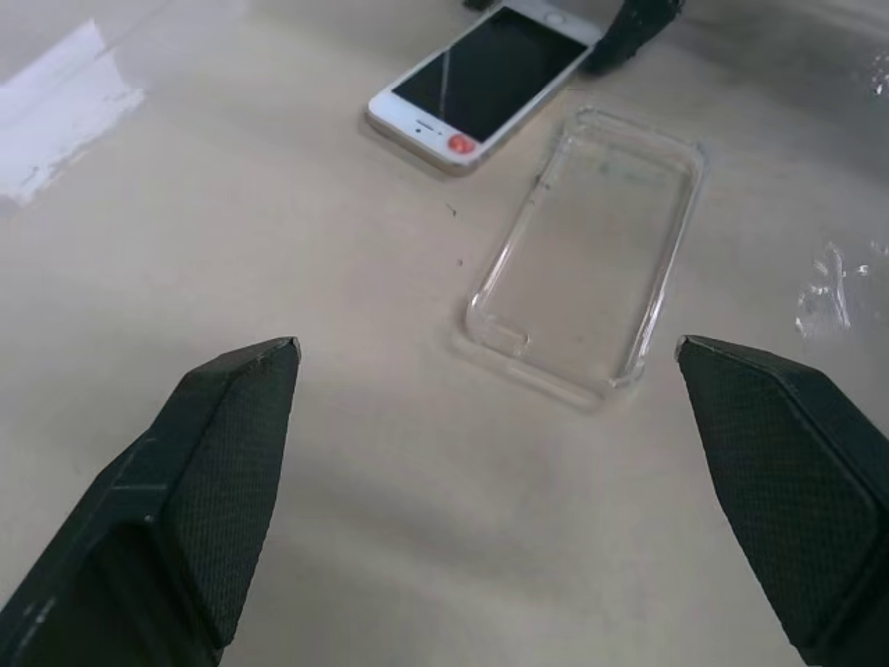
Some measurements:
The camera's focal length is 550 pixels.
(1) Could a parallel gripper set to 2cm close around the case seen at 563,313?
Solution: no
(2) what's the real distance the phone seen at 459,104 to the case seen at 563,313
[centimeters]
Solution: 10.6
